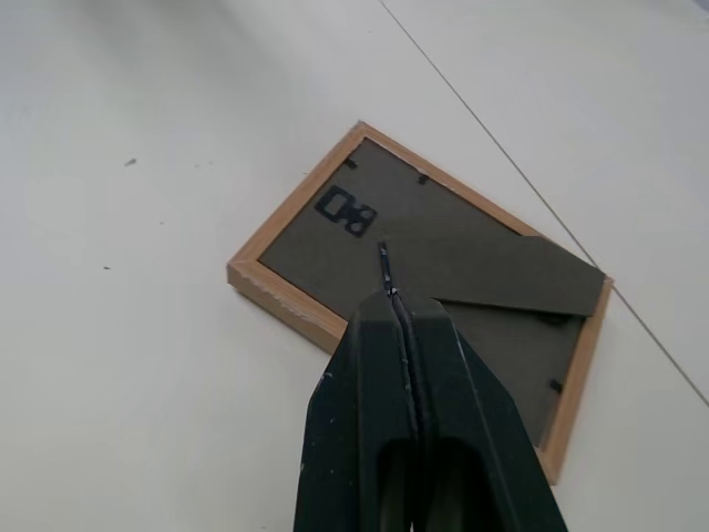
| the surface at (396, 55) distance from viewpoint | 321 mm |
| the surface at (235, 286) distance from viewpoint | 203 mm |
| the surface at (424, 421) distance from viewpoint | 59 mm |
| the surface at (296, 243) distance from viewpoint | 206 mm |
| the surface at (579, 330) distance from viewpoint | 221 mm |
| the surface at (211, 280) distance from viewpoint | 212 mm |
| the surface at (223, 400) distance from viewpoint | 189 mm |
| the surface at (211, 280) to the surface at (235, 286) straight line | 17 mm |
